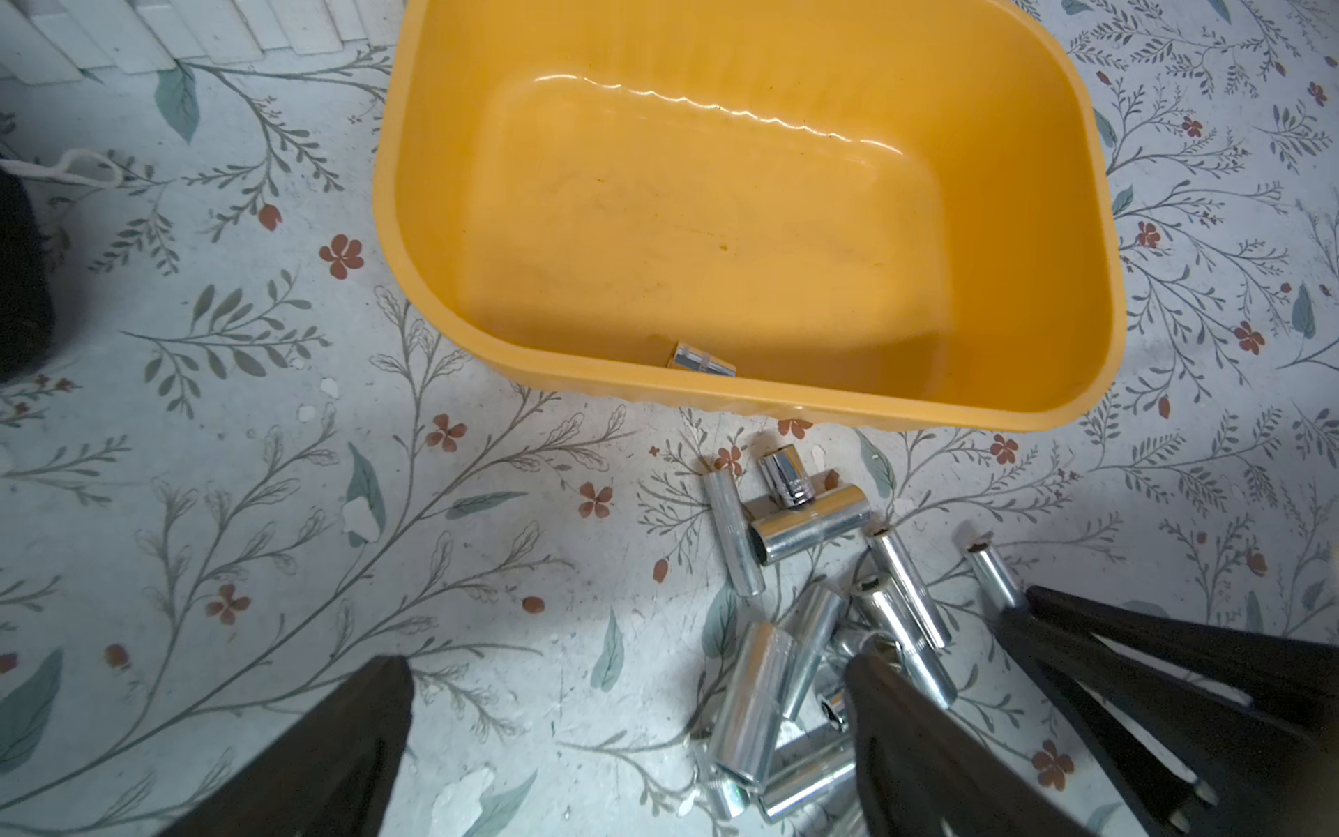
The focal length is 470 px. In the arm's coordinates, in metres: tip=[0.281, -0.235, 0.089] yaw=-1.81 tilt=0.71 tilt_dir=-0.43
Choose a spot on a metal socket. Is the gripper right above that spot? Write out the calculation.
Metal socket: at (722, 492)
Going straight down, the gripper lands at: (604, 611)
Gap right in the picture ≈ 0.046 m
Gap up in the picture ≈ 0.041 m
Picture right, in the arm's axes = (cos(yaw), sin(yaw)) = (cos(-1.81), sin(-1.81)) = (-0.237, -0.972)
Picture up, in the arm's axes = (-sin(yaw), cos(yaw)) = (0.972, -0.237)
Move = gap right × picture right + gap up × picture up = 0.046 × (-0.237, -0.972) + 0.041 × (0.972, -0.237) = (0.029, -0.054) m
New position = tip + move = (0.281, -0.235) + (0.029, -0.054) = (0.310, -0.289) m
Length of the move = √(0.029² + (-0.054)²) = 0.061 m
Lined up (within 0.02 m)? 0.061 ≥ 0.02, so no
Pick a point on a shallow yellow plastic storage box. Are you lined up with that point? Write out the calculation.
Shallow yellow plastic storage box: at (806, 187)
Going straight down, the gripper lands at: (604, 611)
Gap right in the picture ≈ 0.091 m
Gap up in the picture ≈ 0.174 m
Picture right, in the arm's axes = (cos(yaw), sin(yaw)) = (cos(-1.81), sin(-1.81)) = (-0.237, -0.972)
Picture up, in the arm's axes = (-sin(yaw), cos(yaw)) = (0.972, -0.237)
Move = gap right × picture right + gap up × picture up = 0.091 × (-0.237, -0.972) + 0.174 × (0.972, -0.237) = (0.148, -0.130) m
New position = tip + move = (0.281, -0.235) + (0.148, -0.130) = (0.429, -0.365) m
Length of the move = √(0.148² + (-0.130)²) = 0.197 m
Lined up (within 0.02 m)? 0.197 ≥ 0.02, so no
